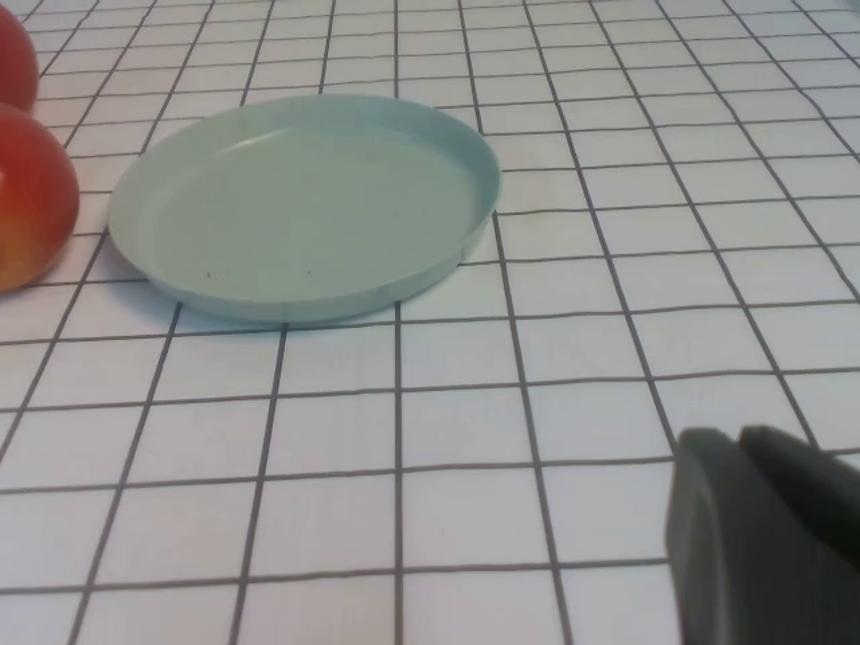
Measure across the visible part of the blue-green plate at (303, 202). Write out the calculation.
True size ≈ 19.0 cm
Edges: (109, 227), (499, 194)
Size in the image = √((499 - 109)² + (227 - 194)²) = 391 px
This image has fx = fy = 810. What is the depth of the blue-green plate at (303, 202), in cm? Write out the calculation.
Distance = focal length × true size / size in the image = 810 × 19.0 / 391 = 39.4 cm
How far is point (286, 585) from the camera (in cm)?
26.6
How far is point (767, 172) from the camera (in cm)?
44.6
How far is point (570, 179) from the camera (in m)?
0.45
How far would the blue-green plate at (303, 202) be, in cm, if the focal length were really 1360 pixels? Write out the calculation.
Distance = focal length × true size / size in the image = 1360 × 19.0 / 391 = 66.1 cm
